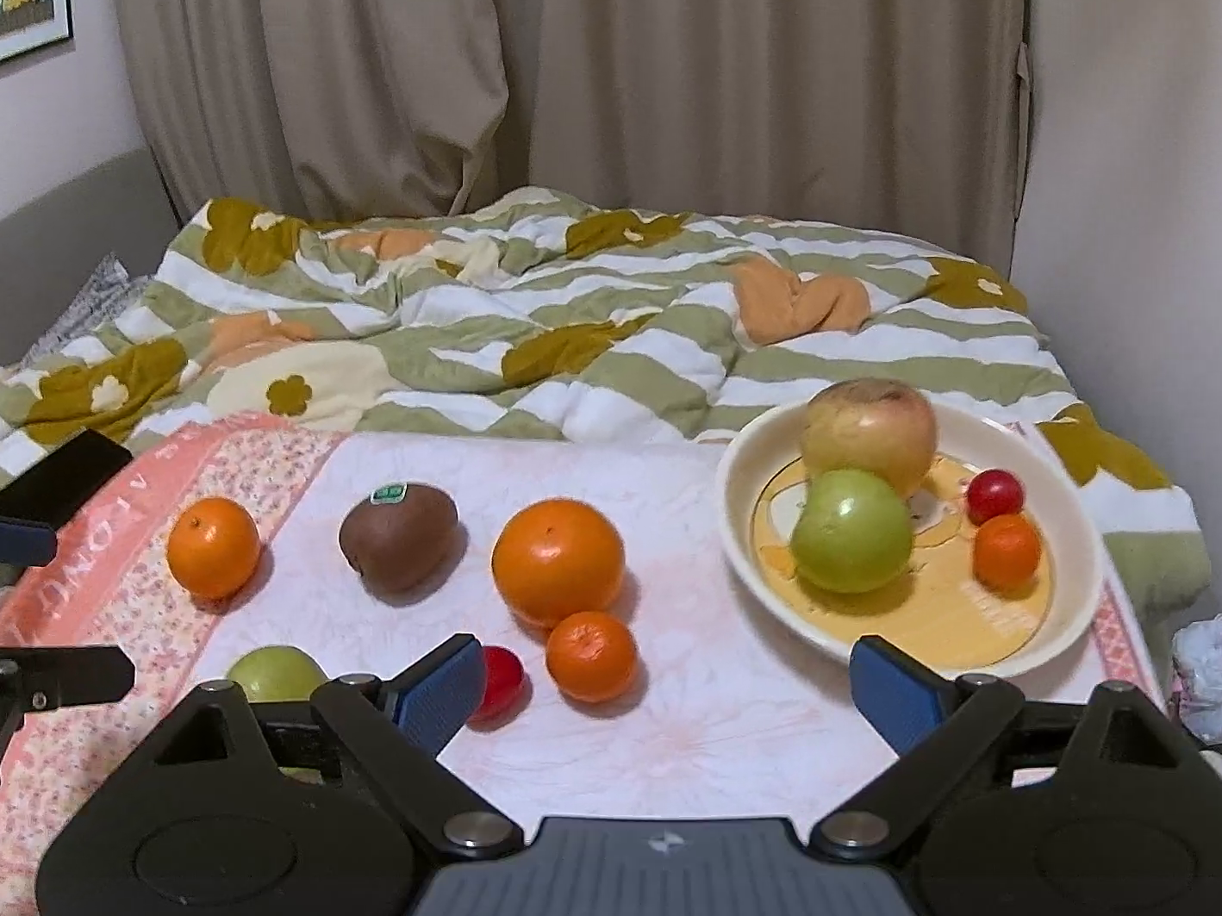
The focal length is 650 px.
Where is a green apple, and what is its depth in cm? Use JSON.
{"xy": [851, 530], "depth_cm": 26.3}
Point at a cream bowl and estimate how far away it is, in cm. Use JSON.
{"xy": [1078, 564], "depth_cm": 27.2}
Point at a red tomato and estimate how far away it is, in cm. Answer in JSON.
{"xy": [994, 495], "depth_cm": 30.7}
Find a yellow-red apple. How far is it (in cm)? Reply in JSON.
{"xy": [871, 435], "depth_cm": 29.1}
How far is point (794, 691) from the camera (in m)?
0.259
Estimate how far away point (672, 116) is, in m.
1.239
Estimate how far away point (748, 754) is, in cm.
23.8
